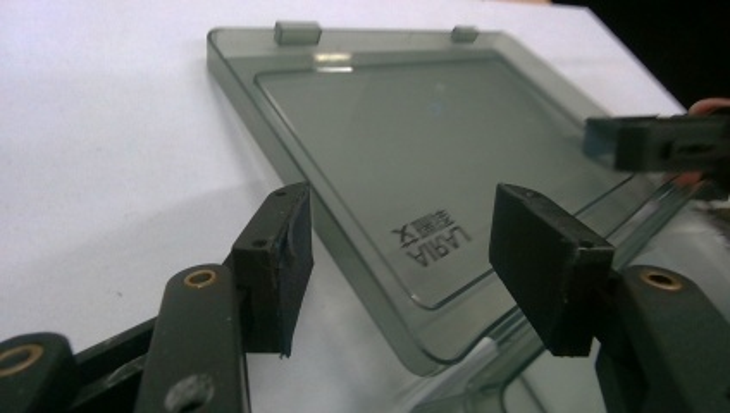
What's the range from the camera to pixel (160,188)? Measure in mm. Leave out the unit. 110
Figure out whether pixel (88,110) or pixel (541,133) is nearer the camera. pixel (88,110)
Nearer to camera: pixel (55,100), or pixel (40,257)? pixel (40,257)
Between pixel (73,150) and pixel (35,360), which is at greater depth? pixel (73,150)
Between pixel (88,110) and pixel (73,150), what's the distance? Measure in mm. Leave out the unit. 15
